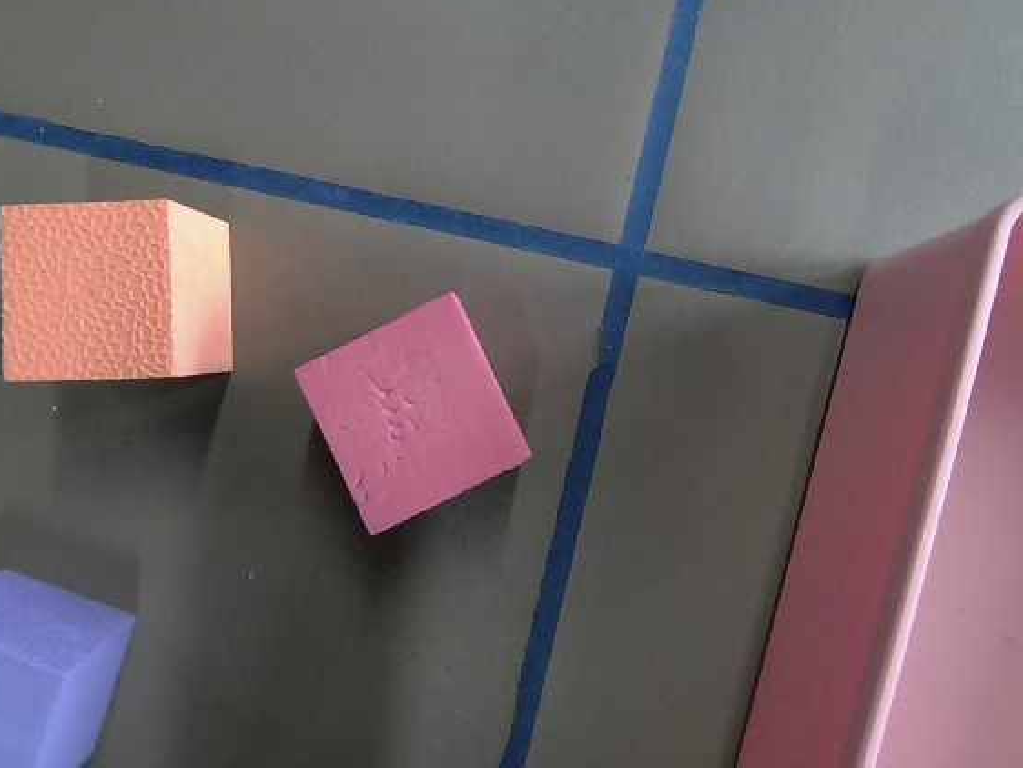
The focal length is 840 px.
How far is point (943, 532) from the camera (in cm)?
31.9
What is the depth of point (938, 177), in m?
0.321
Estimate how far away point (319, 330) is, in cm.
33.8
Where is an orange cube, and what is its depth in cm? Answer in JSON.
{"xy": [115, 286], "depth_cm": 28.2}
